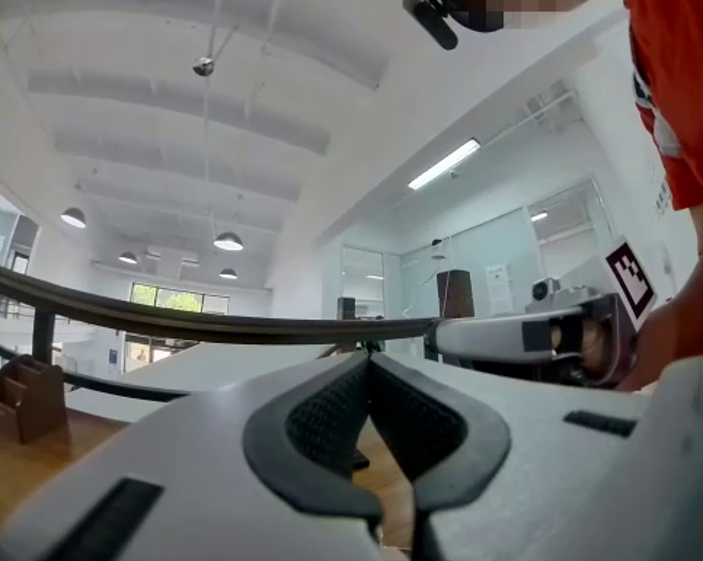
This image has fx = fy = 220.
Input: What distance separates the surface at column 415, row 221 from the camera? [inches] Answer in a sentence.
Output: The depth of the surface at column 415, row 221 is 159.2 in.
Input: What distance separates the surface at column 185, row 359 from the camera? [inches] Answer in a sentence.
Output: The depth of the surface at column 185, row 359 is 67.6 in.
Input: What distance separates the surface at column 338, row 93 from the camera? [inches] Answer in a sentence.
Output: The depth of the surface at column 338, row 93 is 88.7 in.
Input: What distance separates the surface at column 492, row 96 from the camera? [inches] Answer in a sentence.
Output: The depth of the surface at column 492, row 96 is 35.2 in.
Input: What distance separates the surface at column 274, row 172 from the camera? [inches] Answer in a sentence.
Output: The depth of the surface at column 274, row 172 is 148.5 in.
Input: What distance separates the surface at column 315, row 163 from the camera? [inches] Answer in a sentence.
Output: The depth of the surface at column 315, row 163 is 142.8 in.
